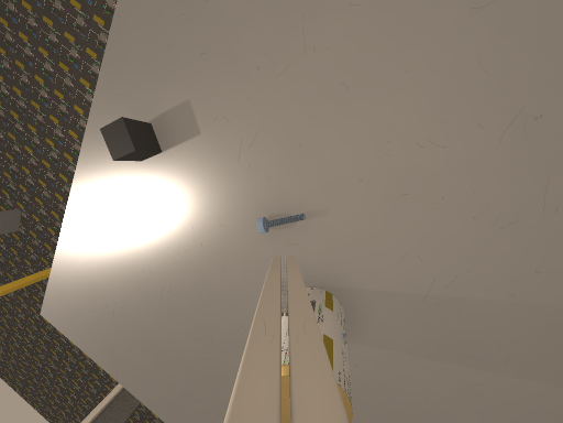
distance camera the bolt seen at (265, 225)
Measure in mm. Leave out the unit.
232

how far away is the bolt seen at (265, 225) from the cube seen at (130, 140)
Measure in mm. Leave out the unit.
179

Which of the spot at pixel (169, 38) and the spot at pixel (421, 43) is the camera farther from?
spot at pixel (169, 38)

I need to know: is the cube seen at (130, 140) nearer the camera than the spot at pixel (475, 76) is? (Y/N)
N.

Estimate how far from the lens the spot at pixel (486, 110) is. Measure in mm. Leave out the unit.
171

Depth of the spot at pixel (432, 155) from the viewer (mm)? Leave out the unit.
188

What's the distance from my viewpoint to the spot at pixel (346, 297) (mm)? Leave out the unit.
242

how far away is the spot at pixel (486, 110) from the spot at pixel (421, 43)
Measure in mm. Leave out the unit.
81

